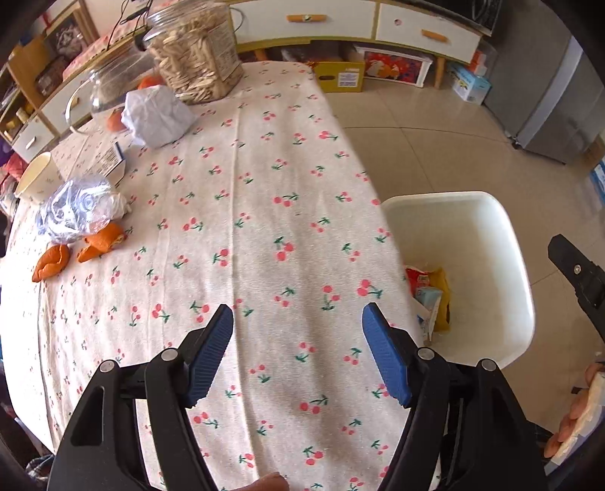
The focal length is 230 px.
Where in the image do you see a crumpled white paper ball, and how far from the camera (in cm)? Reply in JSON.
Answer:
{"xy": [157, 115], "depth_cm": 17.4}

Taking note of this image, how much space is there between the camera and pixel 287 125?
0.213 metres

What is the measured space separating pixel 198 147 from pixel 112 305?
0.174m

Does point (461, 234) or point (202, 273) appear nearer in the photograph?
point (202, 273)

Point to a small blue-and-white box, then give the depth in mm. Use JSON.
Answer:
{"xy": [112, 161], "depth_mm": 192}

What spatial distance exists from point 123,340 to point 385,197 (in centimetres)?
57.2

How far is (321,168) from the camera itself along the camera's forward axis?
0.194 m

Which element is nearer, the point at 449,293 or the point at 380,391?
the point at 380,391

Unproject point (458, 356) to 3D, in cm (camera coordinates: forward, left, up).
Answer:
(29.7, -27.4, -18.1)

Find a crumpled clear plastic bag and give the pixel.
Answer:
(76, 212)

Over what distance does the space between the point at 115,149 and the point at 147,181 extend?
0.086 m

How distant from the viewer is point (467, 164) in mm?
579

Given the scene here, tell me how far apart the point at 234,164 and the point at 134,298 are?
0.482ft

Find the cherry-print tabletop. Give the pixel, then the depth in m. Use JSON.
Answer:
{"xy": [265, 170], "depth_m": 0.190}

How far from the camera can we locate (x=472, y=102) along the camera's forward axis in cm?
71.7

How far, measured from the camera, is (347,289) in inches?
6.21

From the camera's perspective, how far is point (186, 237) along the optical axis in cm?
17.2

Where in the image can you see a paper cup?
[38, 181]

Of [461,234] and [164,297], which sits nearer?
[164,297]

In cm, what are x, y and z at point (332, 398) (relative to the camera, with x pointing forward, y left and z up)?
(13.0, -2.2, -9.7)

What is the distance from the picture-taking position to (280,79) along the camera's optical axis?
246 millimetres

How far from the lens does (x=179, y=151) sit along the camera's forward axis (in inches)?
8.18
